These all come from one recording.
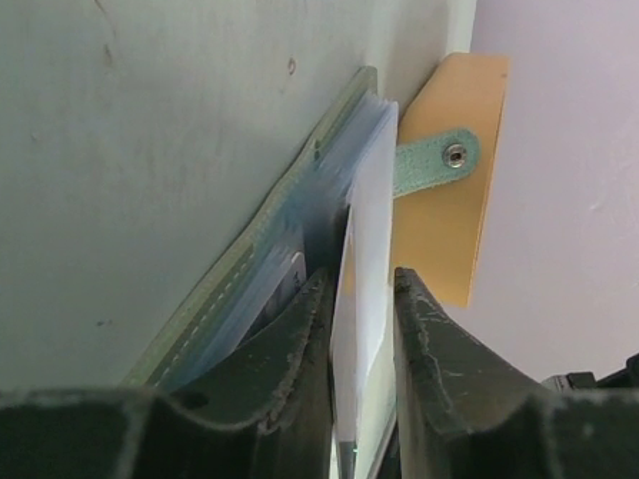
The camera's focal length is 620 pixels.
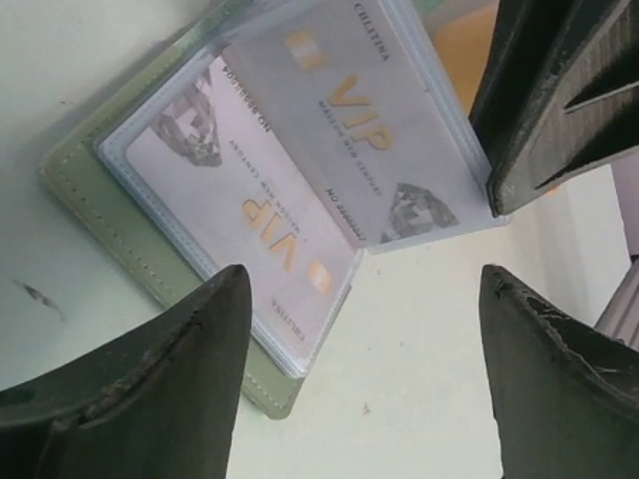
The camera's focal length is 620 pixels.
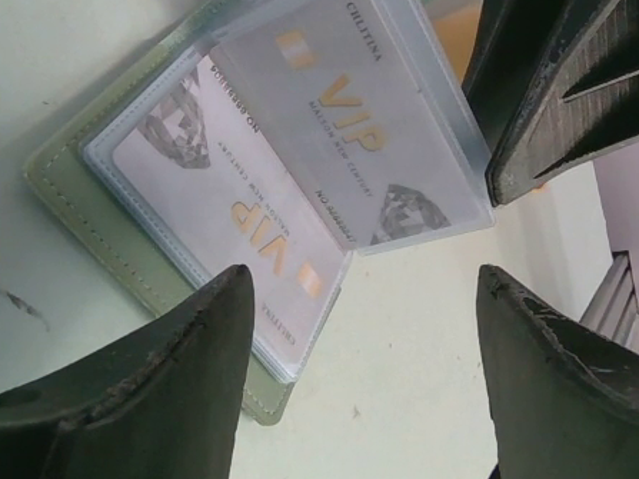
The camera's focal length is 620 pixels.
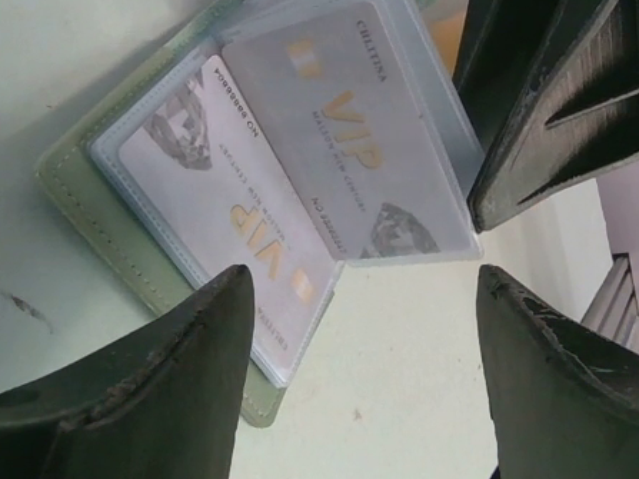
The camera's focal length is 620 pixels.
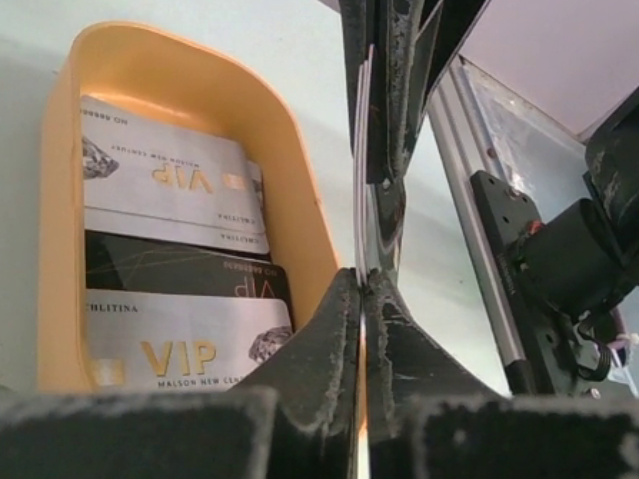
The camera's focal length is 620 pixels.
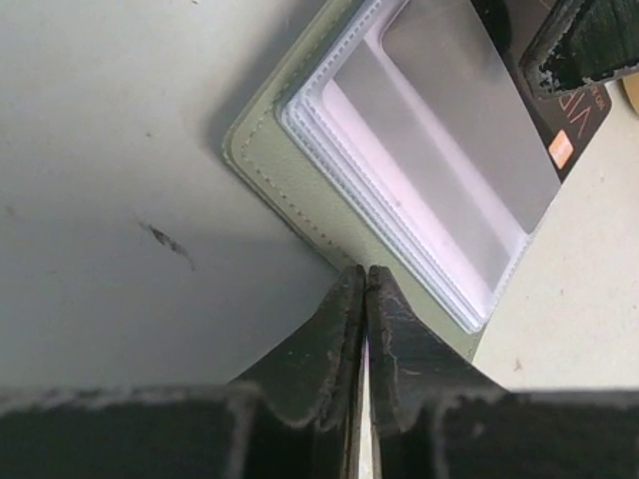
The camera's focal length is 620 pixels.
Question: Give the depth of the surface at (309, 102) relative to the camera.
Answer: 5.1 in.

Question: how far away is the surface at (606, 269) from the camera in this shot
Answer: 9.7 in.

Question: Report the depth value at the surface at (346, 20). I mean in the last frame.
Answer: 5.5 in.

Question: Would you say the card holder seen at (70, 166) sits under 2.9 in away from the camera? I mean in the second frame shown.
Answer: No.

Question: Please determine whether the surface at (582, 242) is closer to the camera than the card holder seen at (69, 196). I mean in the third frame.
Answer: No.

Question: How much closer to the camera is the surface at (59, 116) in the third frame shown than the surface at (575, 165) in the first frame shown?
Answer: 20.1 in.

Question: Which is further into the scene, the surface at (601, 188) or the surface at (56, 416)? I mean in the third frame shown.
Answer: The surface at (601, 188).

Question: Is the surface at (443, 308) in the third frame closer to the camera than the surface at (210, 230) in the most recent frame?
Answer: No.

